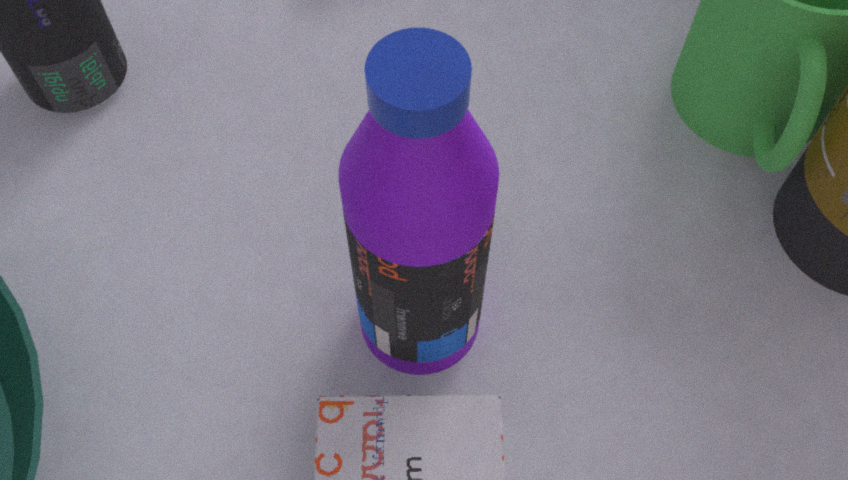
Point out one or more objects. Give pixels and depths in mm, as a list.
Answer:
- bottle (419, 203): 267 mm

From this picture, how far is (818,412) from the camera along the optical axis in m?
0.372

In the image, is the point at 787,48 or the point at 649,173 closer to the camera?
the point at 787,48

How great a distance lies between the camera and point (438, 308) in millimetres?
322

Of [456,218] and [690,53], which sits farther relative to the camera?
[690,53]

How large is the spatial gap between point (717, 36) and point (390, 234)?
0.206 m

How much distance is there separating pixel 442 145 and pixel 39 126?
27.8 centimetres

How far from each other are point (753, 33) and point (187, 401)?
289 millimetres

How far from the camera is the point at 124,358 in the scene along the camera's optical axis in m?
0.383

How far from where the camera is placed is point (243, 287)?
40.0 cm

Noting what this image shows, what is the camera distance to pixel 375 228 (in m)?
0.277

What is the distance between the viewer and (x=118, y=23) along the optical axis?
0.479 meters

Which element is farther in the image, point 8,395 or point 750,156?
point 750,156

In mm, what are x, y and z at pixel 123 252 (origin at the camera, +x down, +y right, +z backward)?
(6, -141, -409)

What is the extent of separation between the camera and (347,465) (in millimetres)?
336

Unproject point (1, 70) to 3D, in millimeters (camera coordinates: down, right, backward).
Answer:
(-90, -224, -463)

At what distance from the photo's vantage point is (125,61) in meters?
0.456

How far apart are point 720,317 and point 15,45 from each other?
1.129ft
